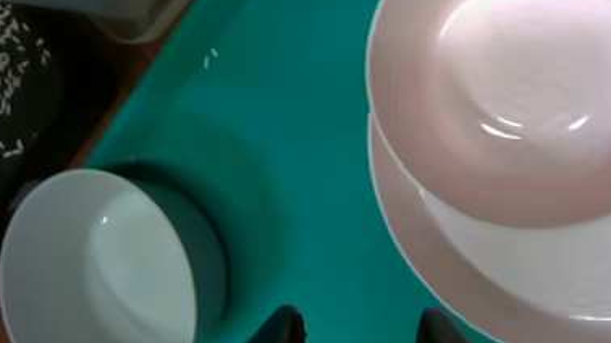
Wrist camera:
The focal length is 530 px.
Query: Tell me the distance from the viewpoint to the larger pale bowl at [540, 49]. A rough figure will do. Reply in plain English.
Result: The larger pale bowl at [540, 49] is at a depth of 0.21 m.
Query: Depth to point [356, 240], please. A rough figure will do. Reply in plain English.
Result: From the lens, point [356, 240] is about 0.26 m away.
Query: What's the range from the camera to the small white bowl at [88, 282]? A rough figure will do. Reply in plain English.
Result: The small white bowl at [88, 282] has a depth from the camera of 0.32 m.
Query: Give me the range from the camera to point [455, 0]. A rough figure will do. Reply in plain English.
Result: In camera coordinates, point [455, 0] has a depth of 0.21 m.
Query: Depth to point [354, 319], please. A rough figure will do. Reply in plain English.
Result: By my estimate, point [354, 319] is 0.27 m from the camera.
